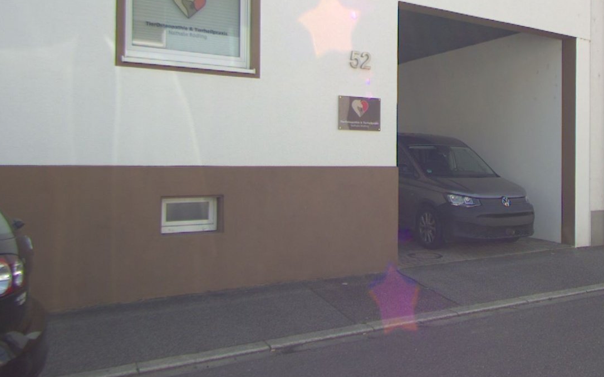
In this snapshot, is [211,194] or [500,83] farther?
[500,83]

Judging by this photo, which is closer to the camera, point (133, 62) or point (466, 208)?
point (133, 62)

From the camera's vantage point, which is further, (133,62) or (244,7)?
(244,7)

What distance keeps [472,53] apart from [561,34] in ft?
7.61

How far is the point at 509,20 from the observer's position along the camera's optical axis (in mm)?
7879

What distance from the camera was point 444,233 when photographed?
27.2ft

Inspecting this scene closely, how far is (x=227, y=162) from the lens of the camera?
611 cm

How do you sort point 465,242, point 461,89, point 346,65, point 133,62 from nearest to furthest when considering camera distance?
point 133,62 < point 346,65 < point 465,242 < point 461,89

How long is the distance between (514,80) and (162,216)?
269 inches

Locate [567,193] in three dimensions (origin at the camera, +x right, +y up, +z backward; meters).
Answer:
(4.42, -0.10, -8.65)

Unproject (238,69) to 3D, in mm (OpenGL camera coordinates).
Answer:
(-683, 1258, -6124)

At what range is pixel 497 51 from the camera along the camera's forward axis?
33.0 feet

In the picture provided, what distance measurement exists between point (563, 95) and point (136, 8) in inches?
264

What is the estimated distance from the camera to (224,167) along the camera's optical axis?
6112mm

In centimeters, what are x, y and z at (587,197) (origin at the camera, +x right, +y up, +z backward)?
(481, -16, -871)

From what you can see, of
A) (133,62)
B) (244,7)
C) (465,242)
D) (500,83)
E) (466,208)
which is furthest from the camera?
(500,83)

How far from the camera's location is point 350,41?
665 centimetres

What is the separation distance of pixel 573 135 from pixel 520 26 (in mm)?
1965

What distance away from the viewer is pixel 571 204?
338 inches

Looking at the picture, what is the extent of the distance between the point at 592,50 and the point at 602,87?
66 centimetres

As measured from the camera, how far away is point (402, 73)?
1306 cm

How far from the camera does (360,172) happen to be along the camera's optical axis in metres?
6.78

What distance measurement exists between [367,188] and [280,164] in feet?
3.90
